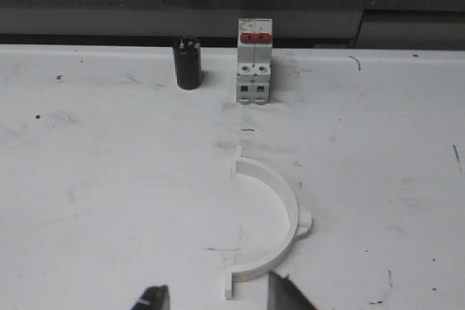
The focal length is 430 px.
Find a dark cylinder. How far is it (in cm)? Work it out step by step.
Location: (185, 47)
Edges: (186, 36), (188, 88)
Apparent size = sqrt((188 - 186)^2 + (88 - 36)^2) = 52 px
Physical size ≈ 5.6 cm
Distance = focal length * physical size / apparent size = 430 * 5.6 / 52 = 46.3 cm
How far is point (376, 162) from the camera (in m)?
0.430
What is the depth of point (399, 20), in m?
0.498
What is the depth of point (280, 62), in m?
0.515
